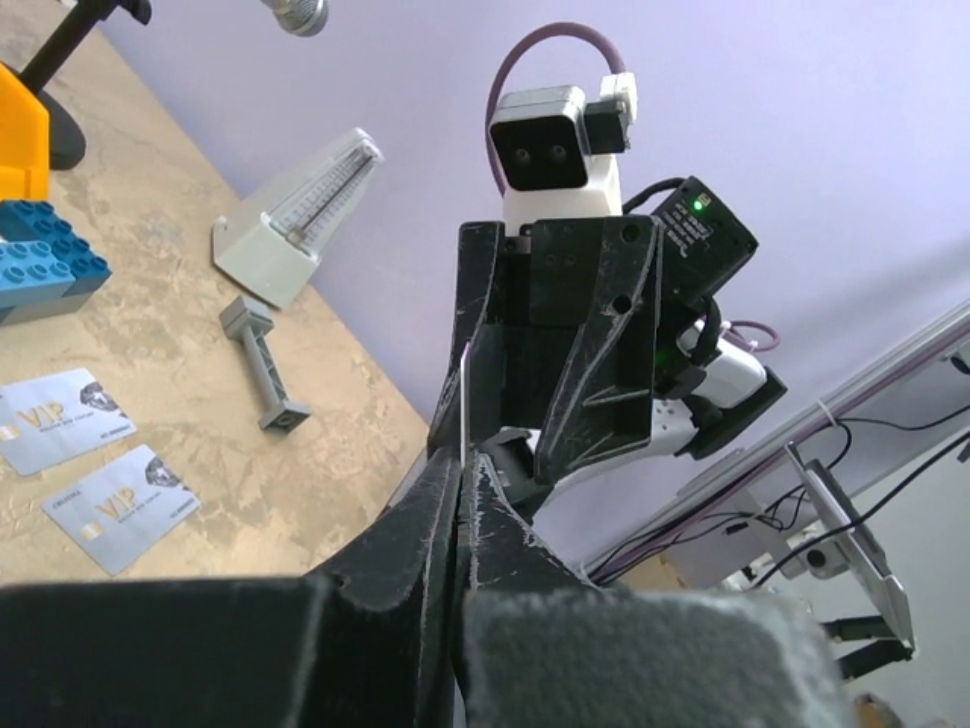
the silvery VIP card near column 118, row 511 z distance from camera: 13.2 in
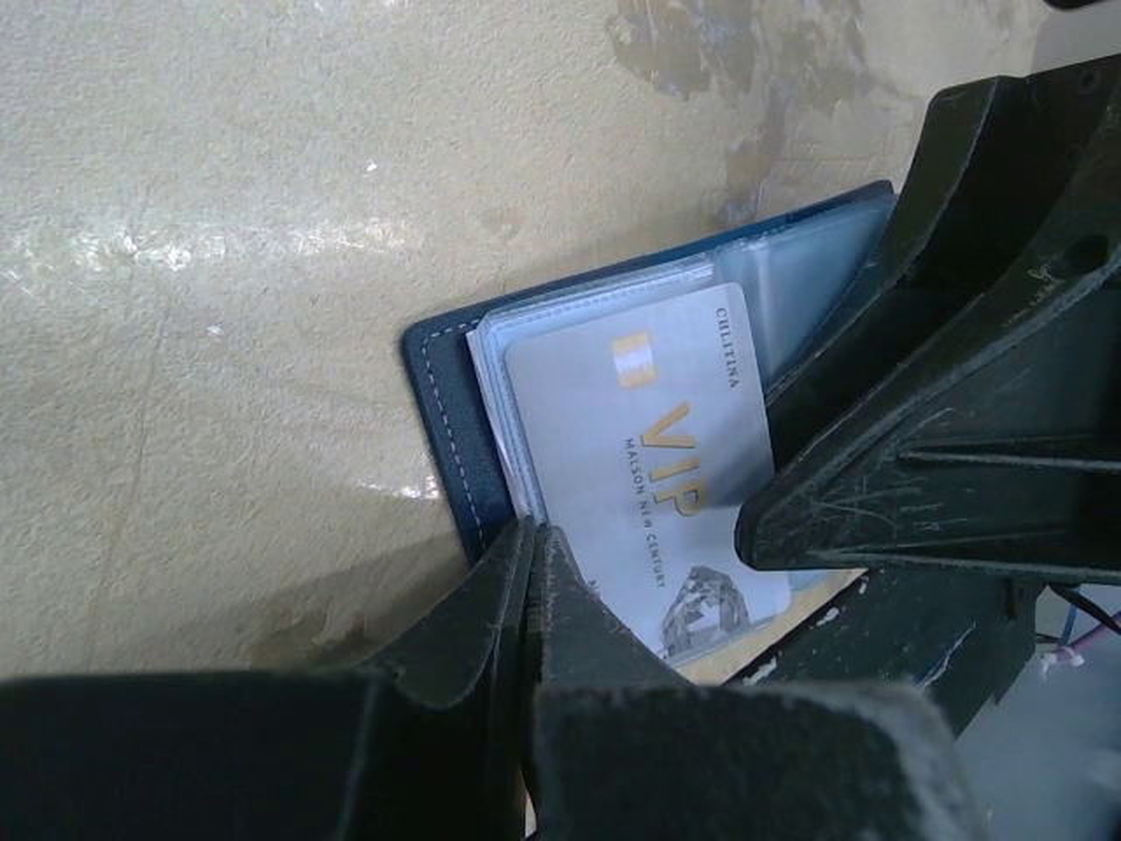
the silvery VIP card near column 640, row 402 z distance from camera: 5.8 in
